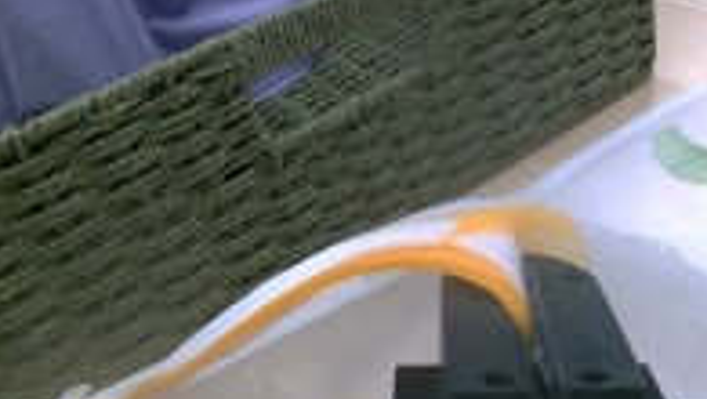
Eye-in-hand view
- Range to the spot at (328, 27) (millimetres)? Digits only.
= 322
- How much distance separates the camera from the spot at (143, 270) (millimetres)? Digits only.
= 317
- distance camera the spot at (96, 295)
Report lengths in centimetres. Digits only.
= 31.2
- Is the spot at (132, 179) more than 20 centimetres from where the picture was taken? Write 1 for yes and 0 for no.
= 1
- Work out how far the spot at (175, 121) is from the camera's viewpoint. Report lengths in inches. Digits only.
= 11.9
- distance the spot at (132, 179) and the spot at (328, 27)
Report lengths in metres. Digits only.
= 0.096
